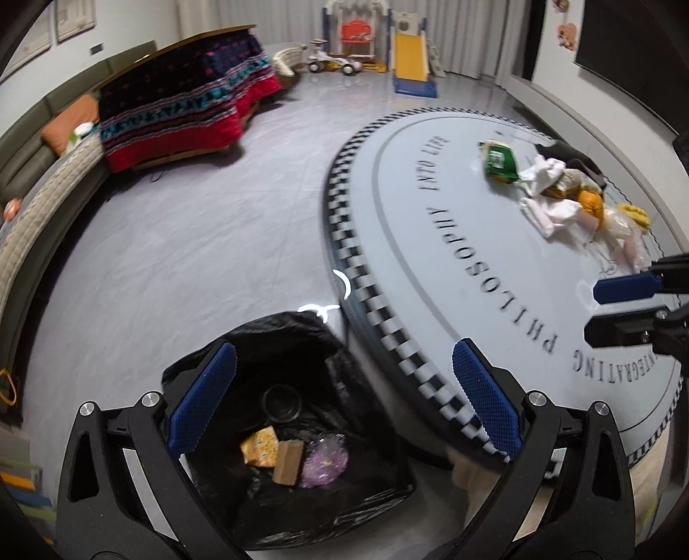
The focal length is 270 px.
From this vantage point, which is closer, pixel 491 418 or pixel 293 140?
pixel 491 418

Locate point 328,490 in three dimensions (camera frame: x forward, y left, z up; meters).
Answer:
(0.378, 0.032, -0.406)

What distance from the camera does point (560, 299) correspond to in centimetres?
22.3

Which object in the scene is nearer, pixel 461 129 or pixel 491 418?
pixel 491 418

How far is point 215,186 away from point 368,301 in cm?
107.9

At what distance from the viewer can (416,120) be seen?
0.46m

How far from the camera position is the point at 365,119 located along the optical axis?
1400 mm

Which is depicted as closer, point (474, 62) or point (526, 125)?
point (526, 125)

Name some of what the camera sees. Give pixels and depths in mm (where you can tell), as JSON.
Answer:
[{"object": "round table", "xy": [431, 241], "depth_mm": 266}, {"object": "pink plastic wad", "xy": [324, 460], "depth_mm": 428}, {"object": "yellow wrapper", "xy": [259, 446], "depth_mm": 449}, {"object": "dark round lid", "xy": [282, 403], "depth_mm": 488}, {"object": "black trash bag", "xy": [241, 371]}, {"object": "yellow slide", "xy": [411, 60], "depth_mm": 1907}]

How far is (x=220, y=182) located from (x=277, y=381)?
93.5 centimetres

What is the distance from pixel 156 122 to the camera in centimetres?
91.1

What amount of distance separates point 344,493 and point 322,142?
4.478 ft

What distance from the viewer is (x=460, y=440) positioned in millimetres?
155

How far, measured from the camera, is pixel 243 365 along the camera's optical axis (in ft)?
1.36

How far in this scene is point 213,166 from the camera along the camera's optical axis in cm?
113.0

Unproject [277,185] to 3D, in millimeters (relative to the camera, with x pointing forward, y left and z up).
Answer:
(1002, 276, 357)

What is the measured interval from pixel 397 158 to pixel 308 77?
103.13 inches

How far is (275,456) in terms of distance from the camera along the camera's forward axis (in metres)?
0.45
